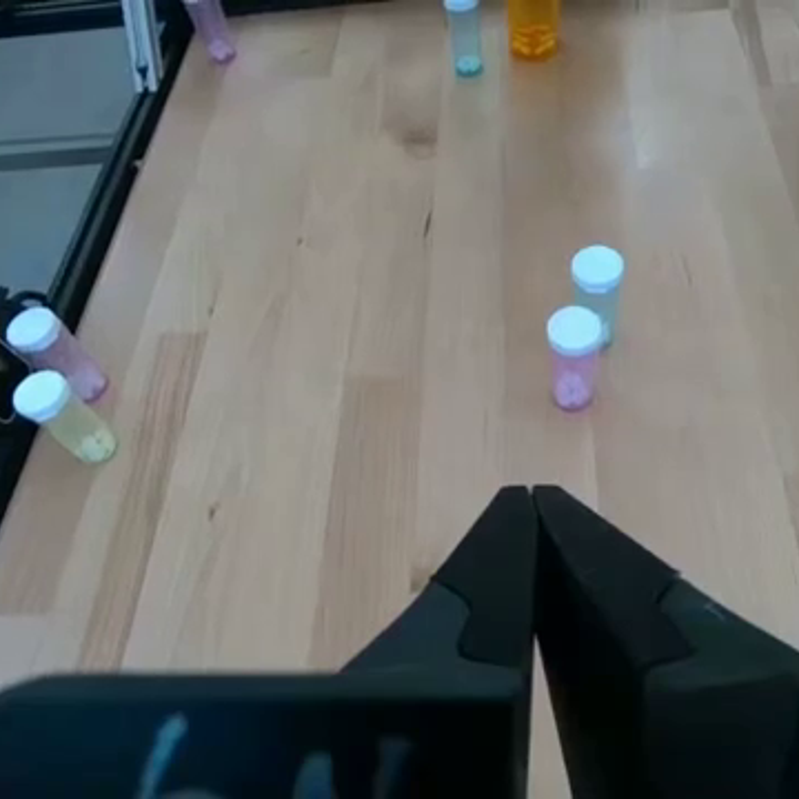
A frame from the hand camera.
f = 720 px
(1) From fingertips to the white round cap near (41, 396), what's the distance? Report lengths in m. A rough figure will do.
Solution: It measures 0.35 metres.
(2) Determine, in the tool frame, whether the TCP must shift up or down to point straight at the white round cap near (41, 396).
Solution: Go down.
